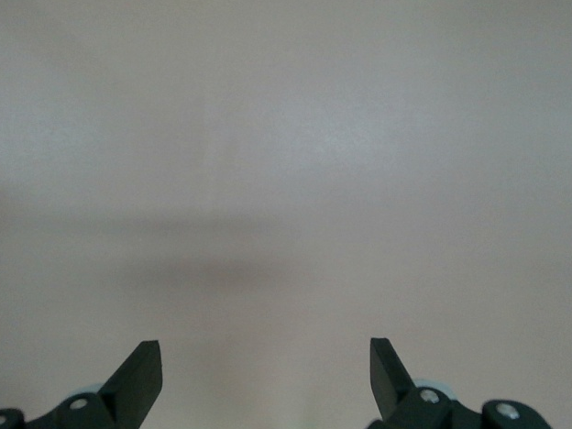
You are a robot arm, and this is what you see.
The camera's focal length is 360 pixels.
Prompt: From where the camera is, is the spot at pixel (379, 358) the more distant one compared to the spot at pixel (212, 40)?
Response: No

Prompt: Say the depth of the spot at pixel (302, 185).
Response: ~61.9 cm

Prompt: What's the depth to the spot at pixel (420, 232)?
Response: ~63.0 cm

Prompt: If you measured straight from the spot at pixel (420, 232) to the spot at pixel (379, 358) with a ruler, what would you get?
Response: ~54.0 cm

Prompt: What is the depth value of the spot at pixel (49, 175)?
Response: ~61.6 cm

